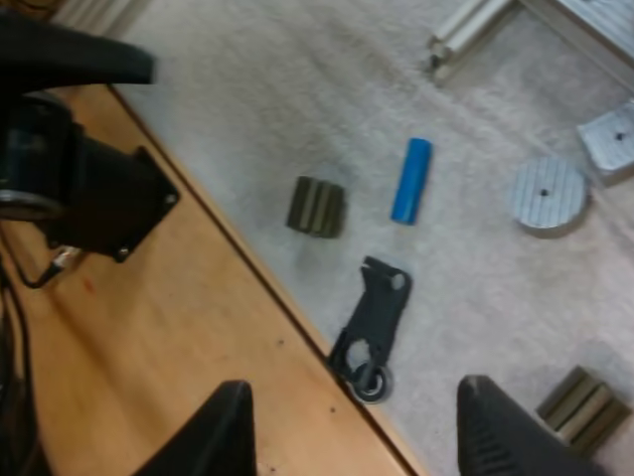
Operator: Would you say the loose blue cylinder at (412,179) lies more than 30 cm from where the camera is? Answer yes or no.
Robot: Yes
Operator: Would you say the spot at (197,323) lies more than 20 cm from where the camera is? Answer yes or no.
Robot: Yes
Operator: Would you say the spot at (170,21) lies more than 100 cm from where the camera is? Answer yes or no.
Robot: No
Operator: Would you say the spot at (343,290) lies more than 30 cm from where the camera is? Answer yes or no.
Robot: Yes
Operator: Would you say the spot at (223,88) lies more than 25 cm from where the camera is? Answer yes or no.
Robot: Yes
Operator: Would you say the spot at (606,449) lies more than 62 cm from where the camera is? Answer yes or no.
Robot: No
